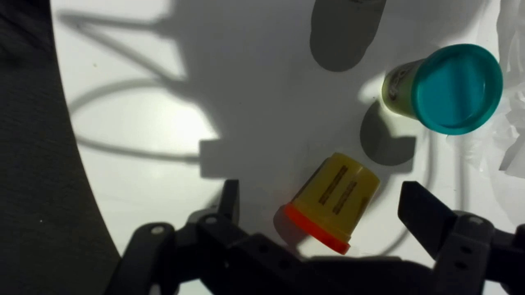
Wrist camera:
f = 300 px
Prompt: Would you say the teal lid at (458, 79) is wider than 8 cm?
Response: No

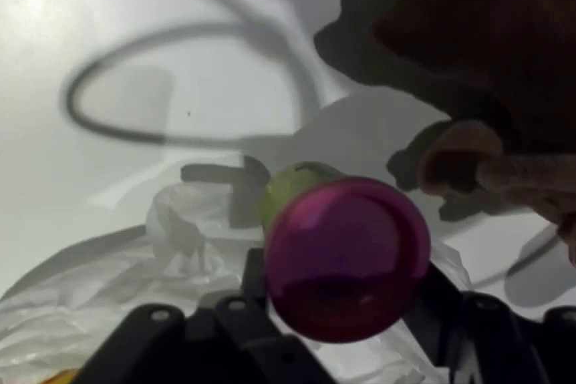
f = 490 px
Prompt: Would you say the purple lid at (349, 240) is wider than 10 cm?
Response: No

